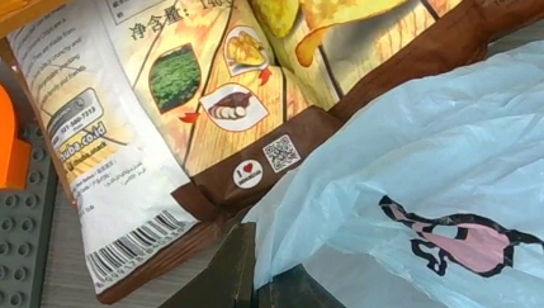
Compare the depth of the surface at (x=239, y=122) and the surface at (x=3, y=227). Which is farther?
the surface at (x=3, y=227)

Work out whether the surface at (x=315, y=301) or the surface at (x=122, y=133) is the more distant one.
the surface at (x=122, y=133)

How far off is the surface at (x=181, y=140) from whoever took this picture?
27.6 cm

Distance of the surface at (x=202, y=29) from the lens?
27.1 cm

what depth is the surface at (x=204, y=27) at
27.1 cm

